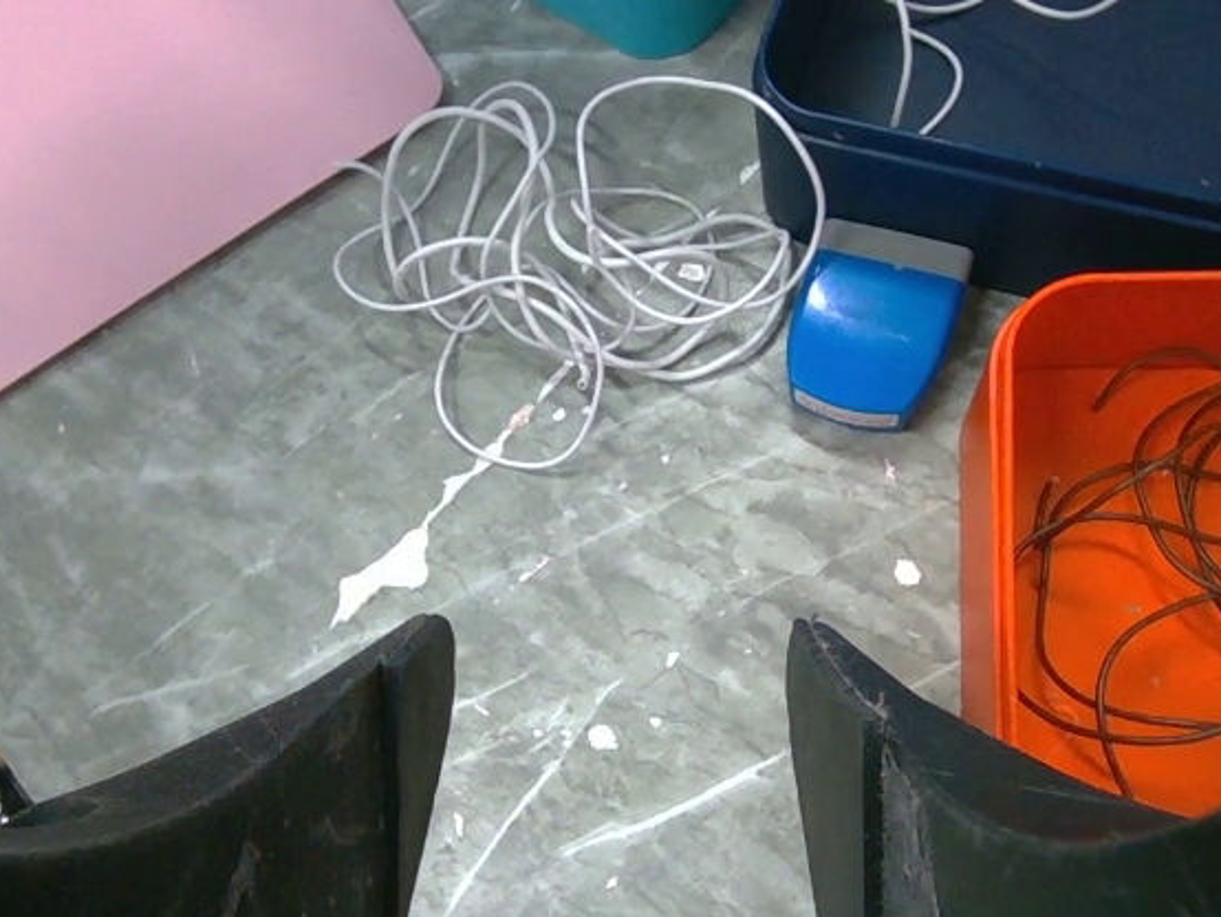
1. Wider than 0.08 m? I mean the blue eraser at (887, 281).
No.
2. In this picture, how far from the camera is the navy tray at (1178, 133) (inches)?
It's roughly 10.9 in from the lens.
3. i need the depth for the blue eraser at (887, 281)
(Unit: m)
0.260 m.
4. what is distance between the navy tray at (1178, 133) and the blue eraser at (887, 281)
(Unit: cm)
Around 10.4 cm.
